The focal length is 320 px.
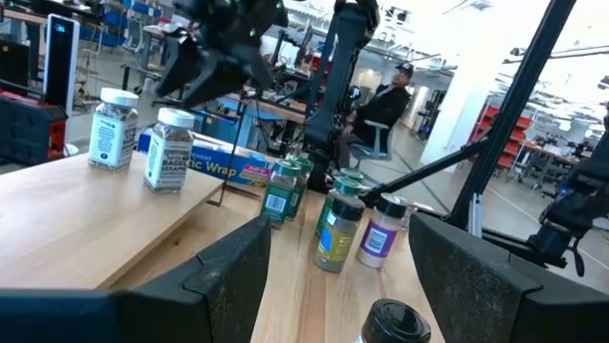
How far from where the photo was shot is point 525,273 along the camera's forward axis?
0.208 feet

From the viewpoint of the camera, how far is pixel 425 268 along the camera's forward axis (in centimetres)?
9.3

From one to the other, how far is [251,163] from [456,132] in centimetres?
419.7

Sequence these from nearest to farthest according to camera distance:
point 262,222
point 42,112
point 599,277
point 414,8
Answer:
1. point 262,222
2. point 42,112
3. point 599,277
4. point 414,8

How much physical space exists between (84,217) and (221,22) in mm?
266

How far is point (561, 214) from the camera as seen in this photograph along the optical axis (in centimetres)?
73.8

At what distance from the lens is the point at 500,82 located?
431.1cm

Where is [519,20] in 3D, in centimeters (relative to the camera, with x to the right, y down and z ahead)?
(268.4, -188.3, 396.5)

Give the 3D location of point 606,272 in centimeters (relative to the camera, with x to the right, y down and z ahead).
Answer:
(311.5, 104.4, 327.1)

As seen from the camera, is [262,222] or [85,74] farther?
[85,74]

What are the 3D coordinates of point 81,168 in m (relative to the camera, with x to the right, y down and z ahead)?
(-0.298, -0.005, 0.429)

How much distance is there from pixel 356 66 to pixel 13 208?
618 mm

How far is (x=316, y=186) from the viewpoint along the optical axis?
763 millimetres

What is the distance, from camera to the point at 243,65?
1.244 feet

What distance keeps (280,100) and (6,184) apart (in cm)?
223.5

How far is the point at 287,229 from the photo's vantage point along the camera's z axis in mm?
538

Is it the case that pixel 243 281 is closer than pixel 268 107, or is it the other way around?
pixel 243 281

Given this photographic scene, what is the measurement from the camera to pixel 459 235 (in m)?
0.084

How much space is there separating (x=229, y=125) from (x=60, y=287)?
239.3cm

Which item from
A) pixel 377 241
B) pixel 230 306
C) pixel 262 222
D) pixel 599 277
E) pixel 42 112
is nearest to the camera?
pixel 230 306

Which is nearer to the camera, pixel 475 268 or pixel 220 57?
pixel 475 268

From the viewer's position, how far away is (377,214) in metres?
0.495

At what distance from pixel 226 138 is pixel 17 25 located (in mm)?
2217
